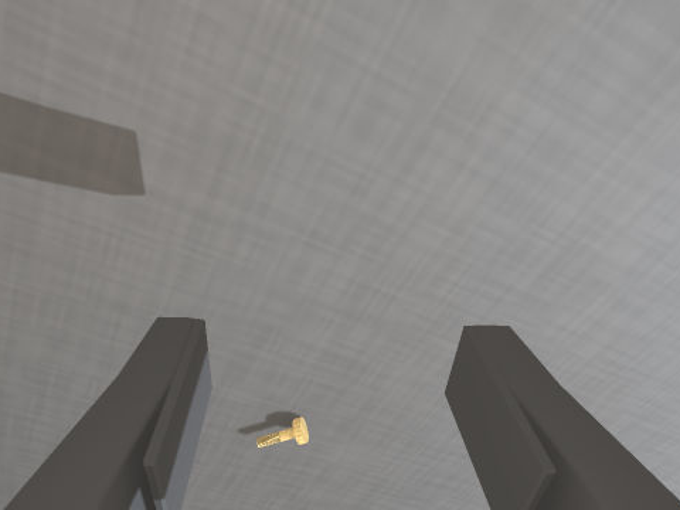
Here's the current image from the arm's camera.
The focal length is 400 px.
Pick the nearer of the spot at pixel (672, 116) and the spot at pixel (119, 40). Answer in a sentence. Checking the spot at pixel (672, 116) against the spot at pixel (119, 40), the one with less depth is the spot at pixel (119, 40).
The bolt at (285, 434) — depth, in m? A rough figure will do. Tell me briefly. The bolt at (285, 434) sits 0.23 m from the camera.
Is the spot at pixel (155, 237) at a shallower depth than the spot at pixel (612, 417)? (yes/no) Yes
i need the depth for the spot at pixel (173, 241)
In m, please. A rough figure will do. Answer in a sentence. From where the picture was taken, the spot at pixel (173, 241) is about 0.17 m away.
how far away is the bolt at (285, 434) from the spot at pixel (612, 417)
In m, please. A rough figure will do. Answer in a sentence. The bolt at (285, 434) lies at a distance from the spot at pixel (612, 417) of about 0.21 m.
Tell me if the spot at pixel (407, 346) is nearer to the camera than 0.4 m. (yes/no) Yes
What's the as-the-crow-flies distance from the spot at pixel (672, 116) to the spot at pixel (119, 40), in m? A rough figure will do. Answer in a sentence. The spot at pixel (119, 40) lies at a distance from the spot at pixel (672, 116) of about 0.21 m.
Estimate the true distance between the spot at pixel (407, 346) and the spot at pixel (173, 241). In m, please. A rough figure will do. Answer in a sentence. Between the spot at pixel (407, 346) and the spot at pixel (173, 241), the distance is 0.13 m.
